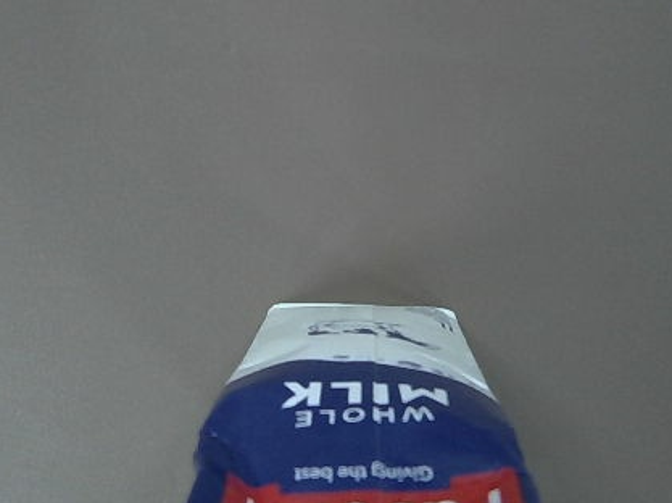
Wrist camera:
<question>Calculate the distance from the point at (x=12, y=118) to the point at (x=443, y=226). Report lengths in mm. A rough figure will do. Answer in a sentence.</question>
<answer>The vector from the point at (x=12, y=118) to the point at (x=443, y=226) has a length of 178 mm.</answer>
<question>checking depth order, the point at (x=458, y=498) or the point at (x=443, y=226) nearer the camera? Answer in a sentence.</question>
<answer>Of the point at (x=458, y=498) and the point at (x=443, y=226), the camera is closer to the point at (x=458, y=498).</answer>
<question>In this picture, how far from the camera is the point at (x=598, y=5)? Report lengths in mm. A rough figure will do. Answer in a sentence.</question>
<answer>Along the camera's viewing axis, the point at (x=598, y=5) is 285 mm out.</answer>
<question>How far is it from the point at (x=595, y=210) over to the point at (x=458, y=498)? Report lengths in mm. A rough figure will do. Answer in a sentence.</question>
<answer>As the crow flies, the point at (x=595, y=210) to the point at (x=458, y=498) is 175 mm.</answer>
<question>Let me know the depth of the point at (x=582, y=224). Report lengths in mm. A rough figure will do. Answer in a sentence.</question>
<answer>Seen from the camera, the point at (x=582, y=224) lies at a depth of 293 mm.</answer>
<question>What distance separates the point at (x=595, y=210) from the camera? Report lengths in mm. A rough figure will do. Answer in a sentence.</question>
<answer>The point at (x=595, y=210) appears at a camera distance of 292 mm.</answer>
